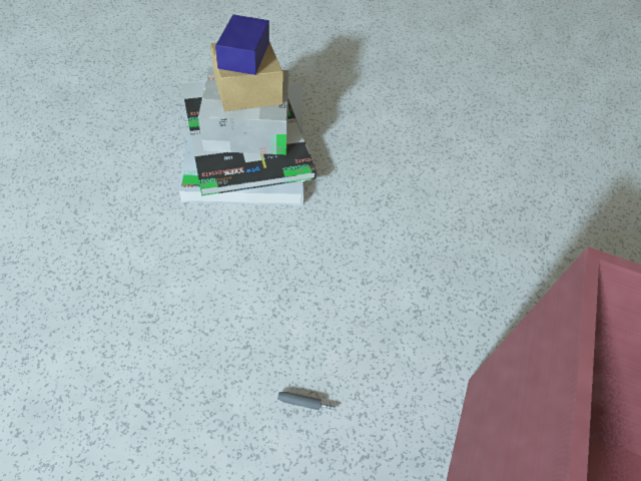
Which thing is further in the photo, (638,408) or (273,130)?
(273,130)

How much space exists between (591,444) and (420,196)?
318 millimetres

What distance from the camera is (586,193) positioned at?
2.056 feet

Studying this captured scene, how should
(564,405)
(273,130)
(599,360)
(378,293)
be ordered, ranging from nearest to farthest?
(564,405) < (599,360) < (378,293) < (273,130)

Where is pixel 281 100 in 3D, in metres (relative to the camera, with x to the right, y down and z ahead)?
(-0.045, -0.163, 0.553)

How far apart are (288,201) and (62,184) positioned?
0.891ft

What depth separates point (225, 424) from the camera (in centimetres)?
41.9

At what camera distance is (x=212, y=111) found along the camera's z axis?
0.54 meters

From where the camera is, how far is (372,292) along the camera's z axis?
20.14 inches

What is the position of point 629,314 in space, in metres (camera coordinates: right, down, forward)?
(0.197, 0.047, 0.303)

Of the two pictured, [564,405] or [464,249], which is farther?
[464,249]

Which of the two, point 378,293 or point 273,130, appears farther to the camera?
point 273,130

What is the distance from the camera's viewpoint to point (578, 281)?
279 millimetres

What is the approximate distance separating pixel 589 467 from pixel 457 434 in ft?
0.38

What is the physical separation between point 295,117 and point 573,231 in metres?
0.38

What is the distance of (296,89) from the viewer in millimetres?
681

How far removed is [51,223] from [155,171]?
13.2cm

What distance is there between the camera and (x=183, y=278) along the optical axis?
1.655 ft

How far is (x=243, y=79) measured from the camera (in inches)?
20.31

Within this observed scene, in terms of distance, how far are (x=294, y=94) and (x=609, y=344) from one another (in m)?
0.50

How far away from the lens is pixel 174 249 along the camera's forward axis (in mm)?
526

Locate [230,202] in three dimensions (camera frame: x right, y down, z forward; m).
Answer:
(-0.108, -0.045, 0.570)

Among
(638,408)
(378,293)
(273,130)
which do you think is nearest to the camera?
(638,408)
